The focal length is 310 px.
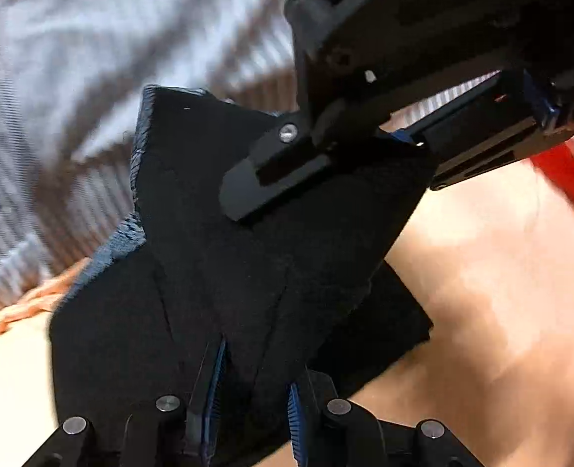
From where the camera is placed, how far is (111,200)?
0.297m

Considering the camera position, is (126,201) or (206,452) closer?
(206,452)

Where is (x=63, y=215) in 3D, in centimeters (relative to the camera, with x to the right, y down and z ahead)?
(-23.9, -2.7, 27.0)

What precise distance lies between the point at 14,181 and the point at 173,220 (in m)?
0.252

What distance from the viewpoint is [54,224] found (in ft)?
0.874

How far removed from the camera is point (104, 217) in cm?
30.2

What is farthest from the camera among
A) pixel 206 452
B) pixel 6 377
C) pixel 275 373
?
pixel 6 377

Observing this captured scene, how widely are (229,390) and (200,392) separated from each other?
0.020 meters

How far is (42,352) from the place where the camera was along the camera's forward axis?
0.841 feet

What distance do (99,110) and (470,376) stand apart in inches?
15.83

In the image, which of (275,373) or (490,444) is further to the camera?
(490,444)

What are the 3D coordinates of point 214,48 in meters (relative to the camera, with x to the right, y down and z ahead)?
(-0.063, -0.178, 0.250)

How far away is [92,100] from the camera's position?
0.235 meters

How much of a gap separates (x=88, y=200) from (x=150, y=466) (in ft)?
1.018

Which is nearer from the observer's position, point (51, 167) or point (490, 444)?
point (490, 444)

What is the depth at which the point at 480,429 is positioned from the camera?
0.165 metres

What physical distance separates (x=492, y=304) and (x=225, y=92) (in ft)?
1.030

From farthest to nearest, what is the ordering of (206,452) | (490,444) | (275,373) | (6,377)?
(6,377) > (490,444) > (275,373) > (206,452)

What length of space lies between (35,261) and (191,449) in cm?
33.8

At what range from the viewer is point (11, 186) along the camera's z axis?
219 mm

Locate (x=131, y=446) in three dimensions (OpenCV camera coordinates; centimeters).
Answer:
(-3.4, 4.7, 5.0)

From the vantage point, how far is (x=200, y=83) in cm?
26.3

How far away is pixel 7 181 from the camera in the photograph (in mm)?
215
